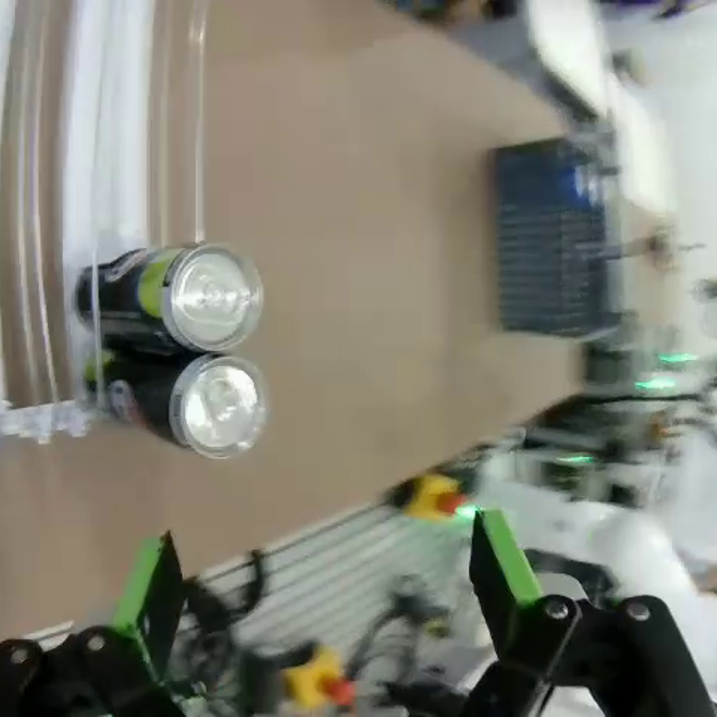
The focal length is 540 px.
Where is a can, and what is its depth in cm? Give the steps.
Pixel: (177, 299)
Opposite edges: (177, 248), (183, 350)
Apparent span = sqrt((183 - 177)^2 + (350 - 248)^2) = 102 px
True span: about 5.1 cm
Distance from the camera = focal length * true span / apparent span = 540 * 5.1 / 102 = 27.0 cm
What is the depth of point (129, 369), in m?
0.312
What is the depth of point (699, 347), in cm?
313.3
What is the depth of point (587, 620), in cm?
8.8
